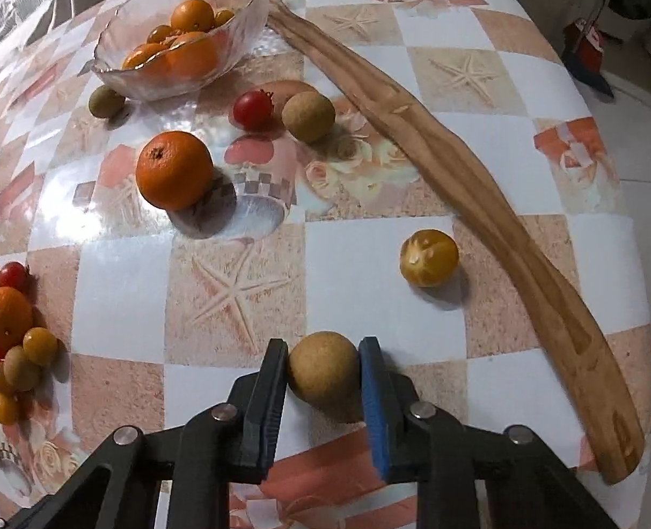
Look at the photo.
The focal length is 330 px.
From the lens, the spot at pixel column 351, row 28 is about 18.8 cm away.
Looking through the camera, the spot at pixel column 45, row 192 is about 17.1 cm away.
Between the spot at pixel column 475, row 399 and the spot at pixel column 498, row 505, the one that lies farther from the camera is the spot at pixel column 475, row 399.
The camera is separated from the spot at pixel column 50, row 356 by 12.8 cm.
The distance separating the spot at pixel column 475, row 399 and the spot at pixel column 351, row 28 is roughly 23.6 cm.
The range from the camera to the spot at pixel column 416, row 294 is 13.4 cm.
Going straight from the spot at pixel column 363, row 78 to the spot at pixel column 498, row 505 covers 18.8 cm.
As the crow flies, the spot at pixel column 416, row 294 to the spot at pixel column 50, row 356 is 19.1 cm.
